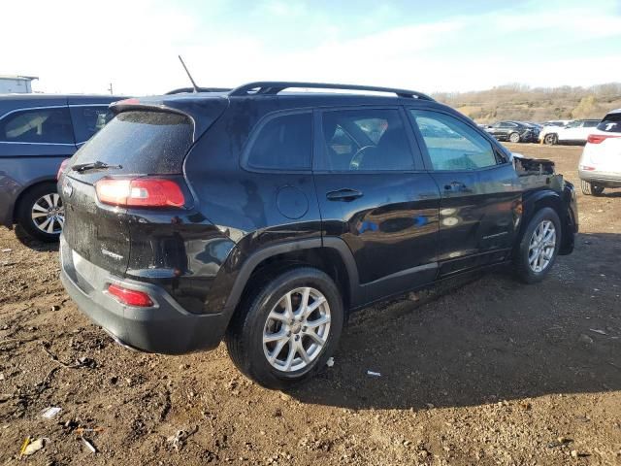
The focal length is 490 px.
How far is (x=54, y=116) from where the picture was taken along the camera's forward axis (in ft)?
19.7

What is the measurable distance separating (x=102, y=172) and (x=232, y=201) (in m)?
0.79

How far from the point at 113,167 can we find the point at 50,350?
1.56 m

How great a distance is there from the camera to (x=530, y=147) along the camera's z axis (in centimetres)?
2681

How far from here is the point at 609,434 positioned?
8.78ft

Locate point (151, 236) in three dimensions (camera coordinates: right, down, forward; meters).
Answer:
(-0.80, 0.02, 2.44)

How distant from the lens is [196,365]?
3330 mm

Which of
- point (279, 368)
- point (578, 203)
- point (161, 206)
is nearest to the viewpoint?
point (161, 206)

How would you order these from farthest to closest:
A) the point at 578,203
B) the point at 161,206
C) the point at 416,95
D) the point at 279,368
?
the point at 578,203, the point at 416,95, the point at 279,368, the point at 161,206

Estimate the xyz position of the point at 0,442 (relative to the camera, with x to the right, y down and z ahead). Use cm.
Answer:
(-161, 109, 252)

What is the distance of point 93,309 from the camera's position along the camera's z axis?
9.04 ft

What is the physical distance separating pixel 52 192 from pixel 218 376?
3976mm

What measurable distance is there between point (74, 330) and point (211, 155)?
204 cm

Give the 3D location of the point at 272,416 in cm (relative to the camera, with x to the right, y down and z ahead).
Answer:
(-22, 106, 281)

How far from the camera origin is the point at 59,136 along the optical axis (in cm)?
599

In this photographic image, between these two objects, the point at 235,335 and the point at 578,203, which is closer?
the point at 235,335

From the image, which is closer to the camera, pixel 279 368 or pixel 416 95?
pixel 279 368

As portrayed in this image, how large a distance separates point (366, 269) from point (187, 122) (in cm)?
148

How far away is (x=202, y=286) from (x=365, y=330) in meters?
1.70

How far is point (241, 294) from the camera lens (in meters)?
2.74

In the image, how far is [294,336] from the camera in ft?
9.82

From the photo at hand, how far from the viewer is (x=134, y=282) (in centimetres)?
249

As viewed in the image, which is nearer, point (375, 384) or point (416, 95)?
point (375, 384)
